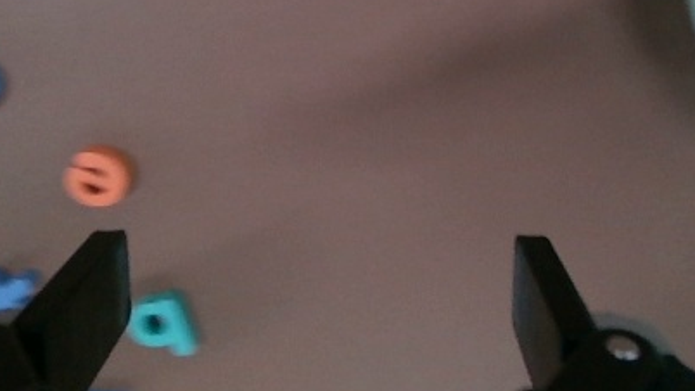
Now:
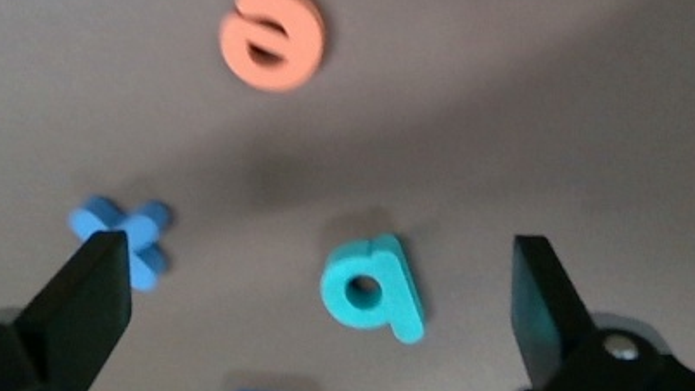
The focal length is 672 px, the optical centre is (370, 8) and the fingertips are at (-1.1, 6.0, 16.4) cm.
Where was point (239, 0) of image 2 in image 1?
[73, 159]
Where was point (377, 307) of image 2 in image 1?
[163, 334]
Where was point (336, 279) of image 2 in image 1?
[137, 317]
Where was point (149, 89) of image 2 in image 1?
[23, 204]
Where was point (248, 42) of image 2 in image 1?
[78, 180]
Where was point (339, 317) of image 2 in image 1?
[139, 340]
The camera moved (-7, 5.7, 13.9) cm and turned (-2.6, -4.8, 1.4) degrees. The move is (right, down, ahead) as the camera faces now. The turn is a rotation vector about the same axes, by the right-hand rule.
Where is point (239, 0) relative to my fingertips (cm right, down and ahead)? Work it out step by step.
In image 1: (73, 159)
Lens distortion: small
With the camera's turn undone = (73, 159) rotated by (2.6, 4.8, -1.4) degrees = (144, 129)
Disparity in y = 129 − 0 = 129 px
Pixels from centre = 129 − 8 = 121 px
Depth = (focal length × move down − pixels from centre × move ahead) / disparity = (672 × 5.7 − 121 × 13.9) / 129 = (3830.4 − 1681.9) / 129 = 2148.5 / 129 = 16.7 cm
Right of the camera = (x − centre x) × depth / focal length = (239 − 370) × 16.7 / 672 = -3.3 cm
Down from the camera = (y − centre y) × depth / focal length = (0 − 8) × 16.7 / 672 = -0.2 cm
Offset = (right, down, depth) − fingertips = (-3.3, -0.2, 16.7) − (-1.1, 6.0, 16.4) = (-2.2, -6.2, 0.3) cm
Is that point where the fingertips would close? no
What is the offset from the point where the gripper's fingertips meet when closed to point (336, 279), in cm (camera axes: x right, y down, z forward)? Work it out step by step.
In image 1: (137, 317)
Lens distortion: small
With the camera's turn undone = (137, 317) rotated by (2.6, 4.8, -1.4) degrees = (209, 279)
Disparity in x = 209 − 336 = -127 px
Pixels from centre = 209 − 370 = -161 px
Depth = (focal length × move right − pixels from centre × move ahead) / disparity = (672 × (-7) − (-161) × 13.9) / (-127) = (-4704 − (-2237.9)) / (-127) = -2466.1 / (-127) = 19.4 cm
Right of the camera = (x − centre x) × depth / focal length = (336 − 370) × 19.4 / 672 = -1.0 cm
Down from the camera = (y − centre y) × depth / focal length = (279 − 8) × 19.4 / 672 = 7.8 cm
Offset = (right, down, depth) − fingertips = (-1.0, 7.8, 19.4) − (-1.1, 6.0, 16.4) = (0.1, 1.8, 3.0) cm
Is that point where the fingertips would close? no
